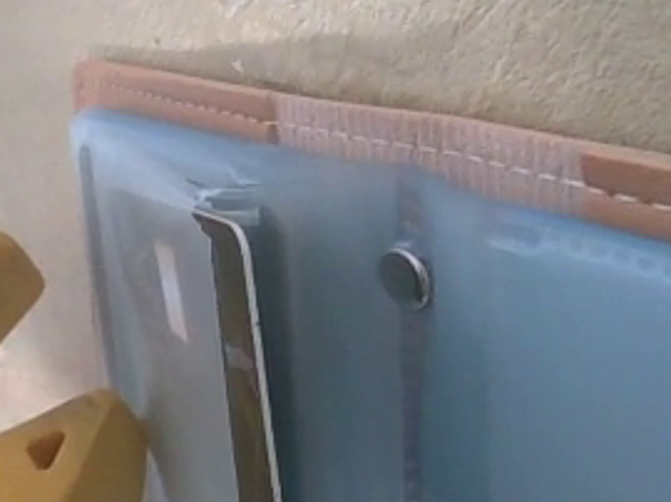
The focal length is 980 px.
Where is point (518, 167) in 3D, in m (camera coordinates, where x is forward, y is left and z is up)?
(0.091, -0.016, 0.007)

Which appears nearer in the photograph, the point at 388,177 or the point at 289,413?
the point at 388,177

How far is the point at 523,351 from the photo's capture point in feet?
0.313

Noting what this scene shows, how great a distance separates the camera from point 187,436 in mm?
128

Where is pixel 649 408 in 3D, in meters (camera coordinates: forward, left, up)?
(0.084, -0.026, -0.013)

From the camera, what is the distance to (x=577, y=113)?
8.5cm

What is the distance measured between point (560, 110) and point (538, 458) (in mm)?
34

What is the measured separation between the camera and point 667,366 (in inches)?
3.23

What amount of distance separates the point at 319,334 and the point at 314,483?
22 millimetres

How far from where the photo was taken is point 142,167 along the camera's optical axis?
132 millimetres

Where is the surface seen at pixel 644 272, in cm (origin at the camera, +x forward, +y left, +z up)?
(8.2, -2.5, -0.2)

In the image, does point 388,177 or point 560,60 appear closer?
point 560,60

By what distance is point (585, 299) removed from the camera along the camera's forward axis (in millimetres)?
88

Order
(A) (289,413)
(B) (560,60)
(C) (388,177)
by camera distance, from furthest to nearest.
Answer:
1. (A) (289,413)
2. (C) (388,177)
3. (B) (560,60)

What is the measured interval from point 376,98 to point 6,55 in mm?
110

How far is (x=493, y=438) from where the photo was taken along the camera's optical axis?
101mm

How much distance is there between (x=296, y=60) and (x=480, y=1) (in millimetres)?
29

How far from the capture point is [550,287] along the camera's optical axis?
0.297 feet

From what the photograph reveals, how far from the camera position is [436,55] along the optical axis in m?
0.097

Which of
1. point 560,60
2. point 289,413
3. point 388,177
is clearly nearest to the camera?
point 560,60

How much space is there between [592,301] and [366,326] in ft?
0.105

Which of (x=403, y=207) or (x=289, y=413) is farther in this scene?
(x=289, y=413)

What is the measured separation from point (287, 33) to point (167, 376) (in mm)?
48
